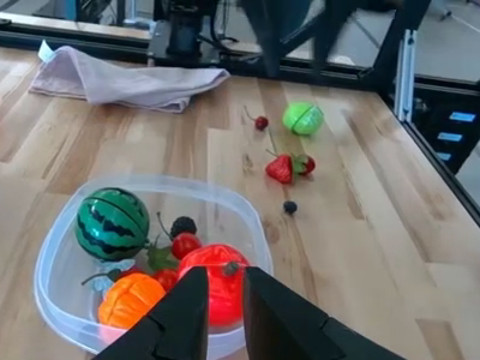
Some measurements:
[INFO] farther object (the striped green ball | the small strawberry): small strawberry
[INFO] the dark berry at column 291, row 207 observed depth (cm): 42.5
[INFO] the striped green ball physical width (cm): 5.9
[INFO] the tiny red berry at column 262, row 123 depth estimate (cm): 56.6
